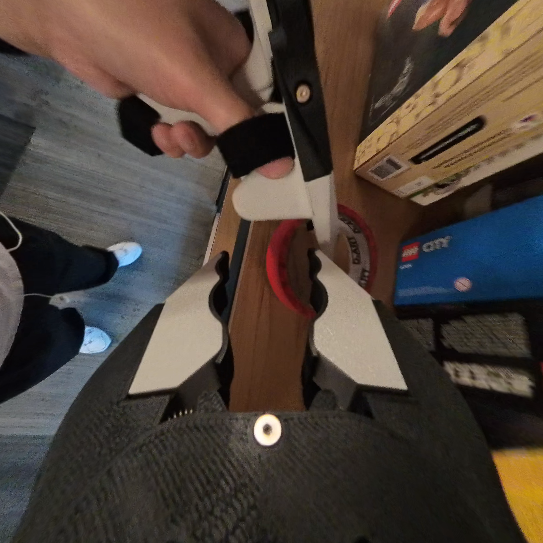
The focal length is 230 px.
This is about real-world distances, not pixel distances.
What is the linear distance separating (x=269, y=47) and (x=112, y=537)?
157 mm

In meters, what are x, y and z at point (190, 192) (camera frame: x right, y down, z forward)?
(-0.490, -0.477, 1.374)

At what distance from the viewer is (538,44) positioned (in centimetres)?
12.9

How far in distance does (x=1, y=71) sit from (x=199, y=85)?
1910 millimetres

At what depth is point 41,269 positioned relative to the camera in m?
0.50

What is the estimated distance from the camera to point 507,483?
0.360 feet

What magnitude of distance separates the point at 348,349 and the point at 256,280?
0.13 metres

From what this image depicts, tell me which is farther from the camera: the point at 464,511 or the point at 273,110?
the point at 273,110

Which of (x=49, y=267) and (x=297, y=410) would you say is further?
(x=49, y=267)

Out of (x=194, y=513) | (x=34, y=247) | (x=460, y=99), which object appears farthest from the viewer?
(x=34, y=247)

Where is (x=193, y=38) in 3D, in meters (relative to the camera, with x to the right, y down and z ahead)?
(-0.032, -0.096, 0.094)

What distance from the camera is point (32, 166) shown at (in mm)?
1120

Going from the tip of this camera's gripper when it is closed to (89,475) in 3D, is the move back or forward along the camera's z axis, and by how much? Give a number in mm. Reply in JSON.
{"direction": "back", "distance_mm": 107}

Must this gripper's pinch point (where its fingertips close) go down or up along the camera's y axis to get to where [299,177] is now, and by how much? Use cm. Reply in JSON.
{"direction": "up", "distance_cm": 4.0}

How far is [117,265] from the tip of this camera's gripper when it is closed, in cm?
117.0

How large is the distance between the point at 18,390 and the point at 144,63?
664 millimetres

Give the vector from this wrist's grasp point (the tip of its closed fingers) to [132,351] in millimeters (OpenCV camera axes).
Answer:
(-42, 39, -81)

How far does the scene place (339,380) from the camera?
66 millimetres

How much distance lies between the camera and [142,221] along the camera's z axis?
4.125 ft

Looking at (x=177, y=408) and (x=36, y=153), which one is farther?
(x=36, y=153)

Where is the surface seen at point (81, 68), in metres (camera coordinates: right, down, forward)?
(-0.087, -0.093, 0.105)

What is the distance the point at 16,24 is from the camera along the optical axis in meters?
0.09

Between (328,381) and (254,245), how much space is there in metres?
0.14

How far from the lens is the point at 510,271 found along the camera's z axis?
0.16m

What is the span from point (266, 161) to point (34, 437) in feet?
5.03

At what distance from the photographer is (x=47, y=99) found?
1.19m

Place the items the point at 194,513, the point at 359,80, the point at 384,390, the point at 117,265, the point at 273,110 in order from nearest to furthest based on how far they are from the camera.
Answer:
the point at 194,513
the point at 384,390
the point at 273,110
the point at 359,80
the point at 117,265
